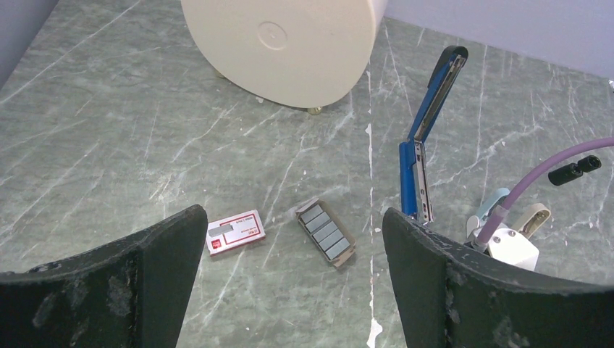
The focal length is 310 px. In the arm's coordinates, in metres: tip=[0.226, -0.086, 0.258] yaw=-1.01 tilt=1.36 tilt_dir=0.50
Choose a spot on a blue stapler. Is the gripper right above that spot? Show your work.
Blue stapler: pixel (416, 206)
Going straight down, the gripper lands at: (248, 282)
Gap right in the image: about 0.222 m
Gap up in the image: about 0.106 m
Image right, in the arm's axes = (cos(yaw), sin(yaw)) = (cos(-1.01), sin(-1.01)) = (0.532, -0.847)
Image up, in the arm's axes = (-sin(yaw), cos(yaw)) = (0.847, 0.532)
Move = gap right * image right + gap up * image up = 0.222 * (0.532, -0.847) + 0.106 * (0.847, 0.532) = (0.208, -0.132) m
New position = tip + move = (0.226, -0.086) + (0.208, -0.132) = (0.434, -0.218) m
Length of the move = sqrt(0.208^2 + (-0.132)^2) = 0.246 m
Lined up (within 0.02 m)? 0.246 >= 0.02, so no
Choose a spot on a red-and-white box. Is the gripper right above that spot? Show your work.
Red-and-white box: pixel (237, 230)
Going straight down, the gripper lands at: (248, 282)
Gap right in the image: about -0.019 m
Gap up in the image: about 0.058 m
Image right, in the arm's axes = (cos(yaw), sin(yaw)) = (cos(-1.01), sin(-1.01)) = (0.532, -0.847)
Image up, in the arm's axes = (-sin(yaw), cos(yaw)) = (0.847, 0.532)
Move = gap right * image right + gap up * image up = -0.019 * (0.532, -0.847) + 0.058 * (0.847, 0.532) = (0.039, 0.047) m
New position = tip + move = (0.226, -0.086) + (0.039, 0.047) = (0.265, -0.039) m
Length of the move = sqrt(0.039^2 + 0.047^2) = 0.061 m
Lined up (within 0.02 m)? 0.061 >= 0.02, so no
